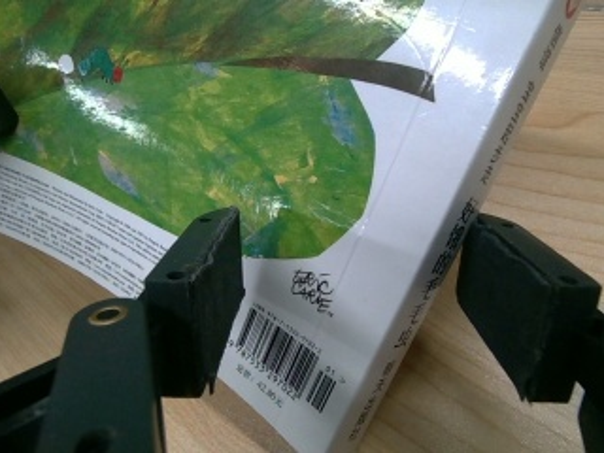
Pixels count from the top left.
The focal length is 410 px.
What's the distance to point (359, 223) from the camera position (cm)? Roughly 8.4 cm
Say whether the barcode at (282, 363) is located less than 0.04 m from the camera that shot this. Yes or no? No
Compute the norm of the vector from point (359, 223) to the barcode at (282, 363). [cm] Roughly 3.8 cm
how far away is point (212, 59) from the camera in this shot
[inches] Roughly 3.9 in
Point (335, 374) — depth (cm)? Roughly 8.8 cm
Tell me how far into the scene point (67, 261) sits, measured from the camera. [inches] Roughly 5.1 in
